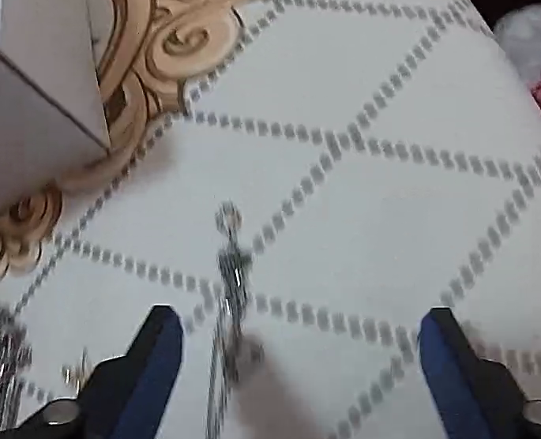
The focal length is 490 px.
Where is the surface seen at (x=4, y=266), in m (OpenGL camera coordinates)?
(-0.108, -0.020, -0.176)

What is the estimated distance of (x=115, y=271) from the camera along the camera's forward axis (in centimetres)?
16.4

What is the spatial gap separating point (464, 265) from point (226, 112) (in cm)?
9.7

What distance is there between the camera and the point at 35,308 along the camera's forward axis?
16.8cm

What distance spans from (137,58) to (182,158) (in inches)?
2.11

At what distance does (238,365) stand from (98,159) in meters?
0.094

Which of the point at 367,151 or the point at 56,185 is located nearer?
the point at 367,151

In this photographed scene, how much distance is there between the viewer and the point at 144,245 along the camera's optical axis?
0.538ft

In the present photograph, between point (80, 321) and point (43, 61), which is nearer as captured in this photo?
point (43, 61)

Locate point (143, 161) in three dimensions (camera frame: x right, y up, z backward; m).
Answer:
(-0.047, 0.021, -0.174)

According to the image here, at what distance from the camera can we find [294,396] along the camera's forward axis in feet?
0.455

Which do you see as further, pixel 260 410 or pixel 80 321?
pixel 80 321

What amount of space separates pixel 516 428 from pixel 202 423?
10.0cm

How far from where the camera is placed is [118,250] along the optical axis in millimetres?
166

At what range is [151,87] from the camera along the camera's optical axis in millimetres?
183

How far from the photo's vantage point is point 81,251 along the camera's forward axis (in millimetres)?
169

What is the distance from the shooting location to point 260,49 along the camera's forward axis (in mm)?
176
